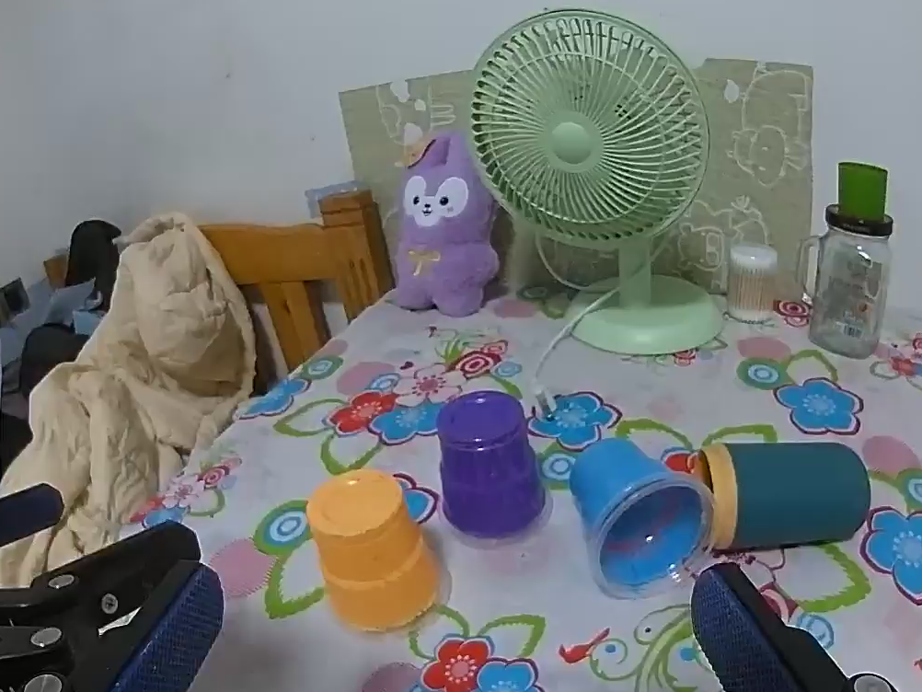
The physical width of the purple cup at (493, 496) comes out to 5.9 cm.
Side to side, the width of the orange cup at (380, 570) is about 5.7 cm.
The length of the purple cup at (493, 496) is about 9.3 cm.
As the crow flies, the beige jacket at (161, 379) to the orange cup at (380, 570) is 69.5 cm.
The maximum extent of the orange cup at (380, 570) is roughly 9.0 cm.
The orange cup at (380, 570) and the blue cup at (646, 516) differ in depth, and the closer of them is the orange cup.
